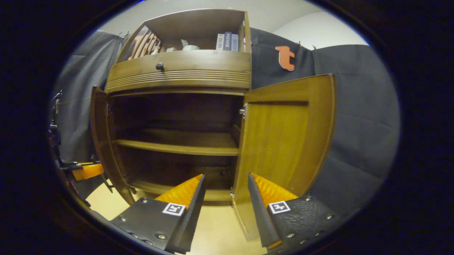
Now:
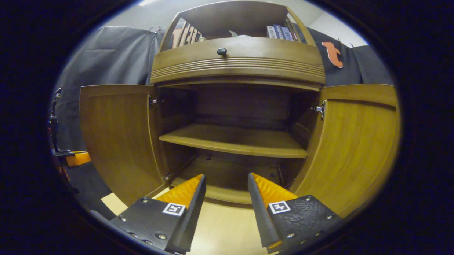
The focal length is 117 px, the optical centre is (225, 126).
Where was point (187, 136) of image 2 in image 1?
[137, 140]
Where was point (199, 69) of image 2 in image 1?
[142, 82]
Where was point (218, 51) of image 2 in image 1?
[157, 66]
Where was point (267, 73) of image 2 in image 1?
[194, 83]
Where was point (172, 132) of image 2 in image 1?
[127, 136]
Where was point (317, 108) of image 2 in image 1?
[241, 111]
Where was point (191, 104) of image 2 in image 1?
[143, 110]
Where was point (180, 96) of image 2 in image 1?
[132, 104]
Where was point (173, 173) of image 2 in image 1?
[131, 174]
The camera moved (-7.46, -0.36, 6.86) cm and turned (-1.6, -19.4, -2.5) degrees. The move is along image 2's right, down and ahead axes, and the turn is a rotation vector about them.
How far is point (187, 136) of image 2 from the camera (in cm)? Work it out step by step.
In image 1: (137, 140)
Lens distortion: too large to triangulate
Estimated depth ~ 42.6 cm
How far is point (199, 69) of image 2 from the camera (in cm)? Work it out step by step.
In image 1: (142, 82)
Lens distortion: too large to triangulate
Estimated depth ~ 27.6 cm
